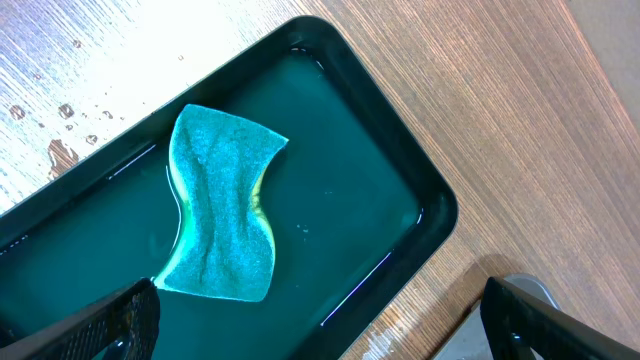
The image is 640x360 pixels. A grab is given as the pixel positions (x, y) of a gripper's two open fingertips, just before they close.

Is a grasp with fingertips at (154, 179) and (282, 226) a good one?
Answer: Yes

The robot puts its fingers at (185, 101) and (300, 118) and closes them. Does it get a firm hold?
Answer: No

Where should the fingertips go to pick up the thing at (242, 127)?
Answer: [[153, 198], [279, 209]]

